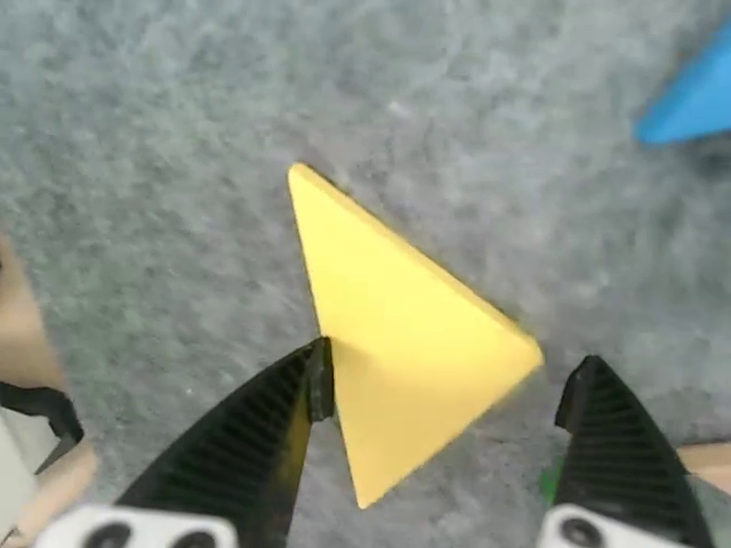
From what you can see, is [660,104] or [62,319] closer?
[660,104]

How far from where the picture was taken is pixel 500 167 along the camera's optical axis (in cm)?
10.8

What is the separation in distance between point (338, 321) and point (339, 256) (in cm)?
1.7

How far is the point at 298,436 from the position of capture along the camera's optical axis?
10.4 cm

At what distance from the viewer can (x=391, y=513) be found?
0.508ft

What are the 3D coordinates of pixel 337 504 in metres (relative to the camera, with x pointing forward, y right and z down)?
(0.154, -0.007, 0.070)

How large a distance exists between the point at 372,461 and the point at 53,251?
9.6 cm

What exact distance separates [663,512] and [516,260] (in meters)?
0.06

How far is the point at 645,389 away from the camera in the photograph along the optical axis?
0.13 meters

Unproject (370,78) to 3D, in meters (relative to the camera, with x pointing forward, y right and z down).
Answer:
(0.101, 0.002, -0.037)

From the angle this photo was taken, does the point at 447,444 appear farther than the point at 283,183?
Yes

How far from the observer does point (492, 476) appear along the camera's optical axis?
147 millimetres

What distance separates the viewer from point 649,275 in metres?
0.12

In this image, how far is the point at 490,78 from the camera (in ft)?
0.33

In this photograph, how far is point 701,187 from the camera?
0.11m

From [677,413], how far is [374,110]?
111 mm

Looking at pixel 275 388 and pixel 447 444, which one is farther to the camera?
pixel 447 444

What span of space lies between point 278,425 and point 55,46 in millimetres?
84

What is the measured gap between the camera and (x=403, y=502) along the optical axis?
0.502ft

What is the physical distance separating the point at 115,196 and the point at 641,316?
4.84 inches

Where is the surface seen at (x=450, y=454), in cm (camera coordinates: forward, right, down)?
(14.4, 2.5, 5.2)
